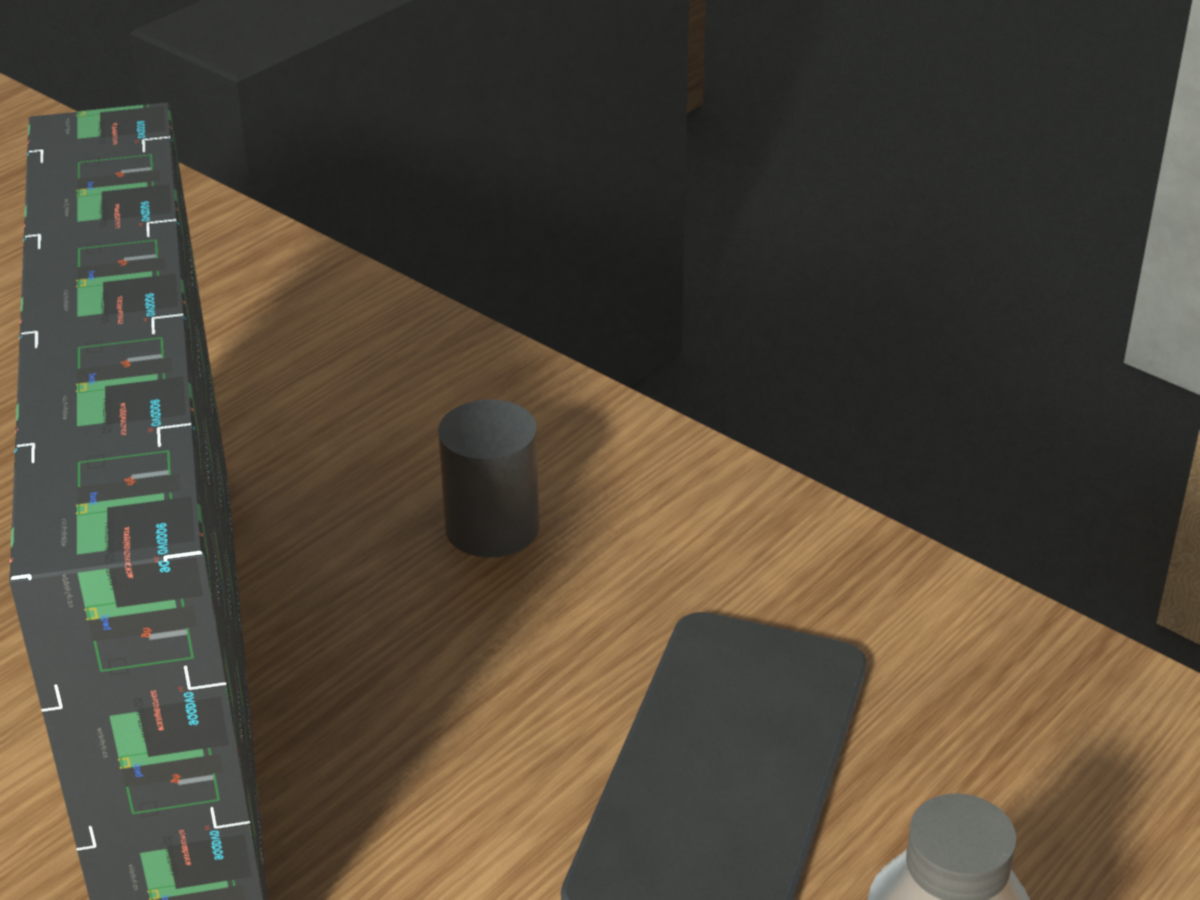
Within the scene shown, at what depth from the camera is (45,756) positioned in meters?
0.75

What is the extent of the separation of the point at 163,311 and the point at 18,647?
20.9 centimetres

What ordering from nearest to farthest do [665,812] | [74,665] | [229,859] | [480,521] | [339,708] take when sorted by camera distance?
[74,665]
[229,859]
[665,812]
[339,708]
[480,521]

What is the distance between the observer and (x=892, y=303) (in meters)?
2.65

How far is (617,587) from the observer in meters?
0.82

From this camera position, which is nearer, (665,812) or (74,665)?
(74,665)

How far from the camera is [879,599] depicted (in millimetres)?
812

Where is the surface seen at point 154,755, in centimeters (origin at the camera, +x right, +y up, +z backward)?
(-13.3, -9.2, -59.7)

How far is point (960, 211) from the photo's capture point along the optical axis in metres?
2.84

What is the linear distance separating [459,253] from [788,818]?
58.20 inches

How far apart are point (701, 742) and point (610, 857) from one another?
64 millimetres

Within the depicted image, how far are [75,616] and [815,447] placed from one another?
189.5 cm

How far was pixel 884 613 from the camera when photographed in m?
0.81

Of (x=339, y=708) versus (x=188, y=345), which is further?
(x=339, y=708)

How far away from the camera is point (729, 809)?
0.71m

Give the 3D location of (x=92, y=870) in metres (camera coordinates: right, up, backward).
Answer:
(-0.158, -0.131, -0.621)

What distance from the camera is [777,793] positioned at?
71.8 centimetres

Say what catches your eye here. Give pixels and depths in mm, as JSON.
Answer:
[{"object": "box", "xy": [129, 520], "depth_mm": 566}]
